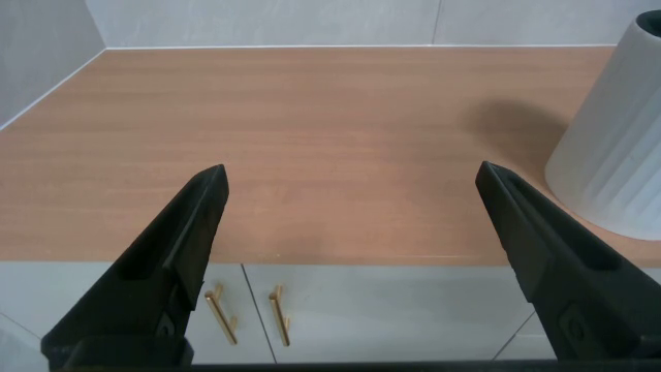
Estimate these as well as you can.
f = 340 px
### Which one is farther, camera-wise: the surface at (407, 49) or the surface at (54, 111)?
The surface at (407, 49).

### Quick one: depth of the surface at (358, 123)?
~53.5 centimetres.

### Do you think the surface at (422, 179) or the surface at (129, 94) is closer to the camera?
The surface at (422, 179).

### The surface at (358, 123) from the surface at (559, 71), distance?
~47.3 centimetres.

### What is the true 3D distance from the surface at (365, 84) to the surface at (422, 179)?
~28.1 centimetres.

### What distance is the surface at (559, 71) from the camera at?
~67.9 centimetres.

